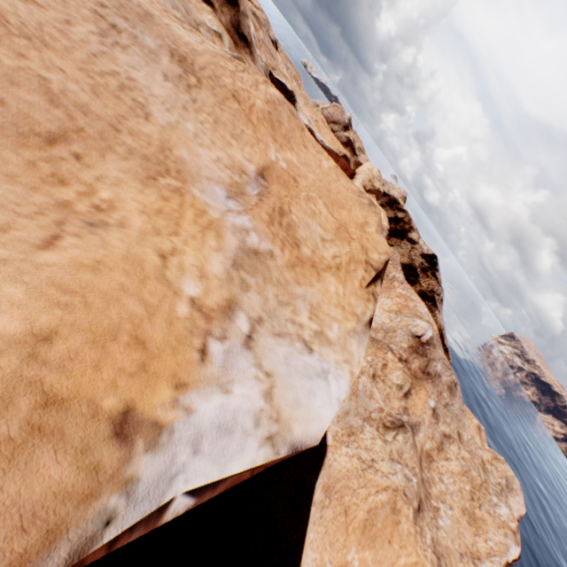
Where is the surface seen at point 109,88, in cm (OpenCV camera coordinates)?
(-285, -320, 465)

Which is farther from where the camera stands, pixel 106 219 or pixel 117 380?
pixel 106 219

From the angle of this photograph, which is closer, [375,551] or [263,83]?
[263,83]

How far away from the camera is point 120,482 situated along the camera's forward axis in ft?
6.57

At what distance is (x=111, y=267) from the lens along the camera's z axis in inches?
110

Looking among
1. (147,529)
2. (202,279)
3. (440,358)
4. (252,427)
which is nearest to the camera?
(147,529)

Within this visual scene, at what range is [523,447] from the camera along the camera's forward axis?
2729 inches

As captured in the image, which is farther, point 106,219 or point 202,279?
point 202,279

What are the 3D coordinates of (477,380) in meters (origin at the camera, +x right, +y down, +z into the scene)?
(47.84, 23.97, 70.06)

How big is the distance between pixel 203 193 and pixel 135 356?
3.10m

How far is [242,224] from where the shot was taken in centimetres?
508

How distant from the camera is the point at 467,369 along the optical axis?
6794 centimetres

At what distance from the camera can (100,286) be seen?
261cm

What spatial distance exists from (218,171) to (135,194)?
1.81 meters

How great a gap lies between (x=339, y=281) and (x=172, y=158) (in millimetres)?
4112

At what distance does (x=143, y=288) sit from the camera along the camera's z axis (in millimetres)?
3047

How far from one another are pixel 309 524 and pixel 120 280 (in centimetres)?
1391

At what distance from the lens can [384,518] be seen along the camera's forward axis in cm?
1271

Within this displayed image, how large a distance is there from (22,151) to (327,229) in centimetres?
575

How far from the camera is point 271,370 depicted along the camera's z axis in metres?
3.88

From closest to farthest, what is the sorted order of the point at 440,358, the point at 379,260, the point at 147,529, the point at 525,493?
the point at 147,529 → the point at 379,260 → the point at 440,358 → the point at 525,493

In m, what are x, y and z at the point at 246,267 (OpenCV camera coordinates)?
(-0.62, -0.28, 4.76)

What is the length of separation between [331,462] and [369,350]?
917 cm
